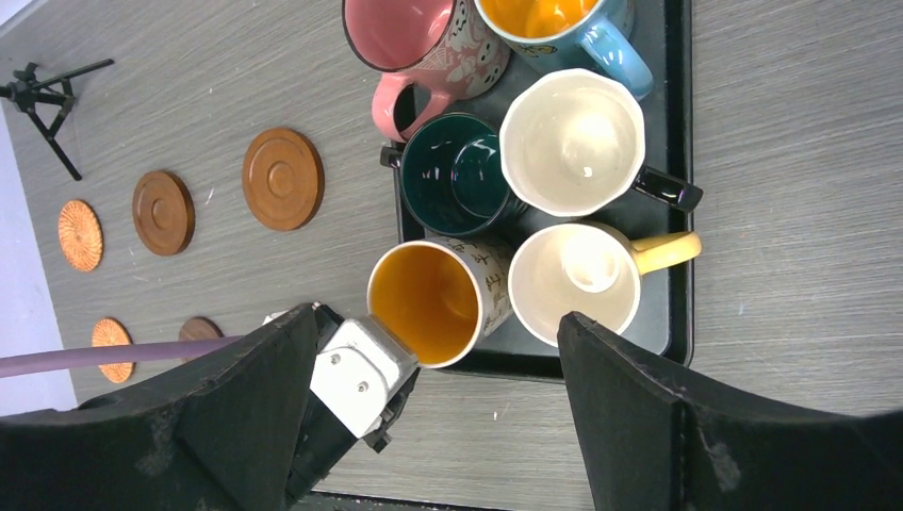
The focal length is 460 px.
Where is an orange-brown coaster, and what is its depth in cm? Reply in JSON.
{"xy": [80, 231], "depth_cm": 67.9}
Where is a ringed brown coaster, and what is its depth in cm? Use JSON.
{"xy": [283, 180], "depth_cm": 50.0}
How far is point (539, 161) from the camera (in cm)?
30.5
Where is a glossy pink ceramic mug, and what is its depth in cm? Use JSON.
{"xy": [393, 45], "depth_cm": 32.3}
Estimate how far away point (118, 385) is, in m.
0.699
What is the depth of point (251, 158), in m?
0.511
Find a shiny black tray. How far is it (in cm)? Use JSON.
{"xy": [512, 356], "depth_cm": 41.8}
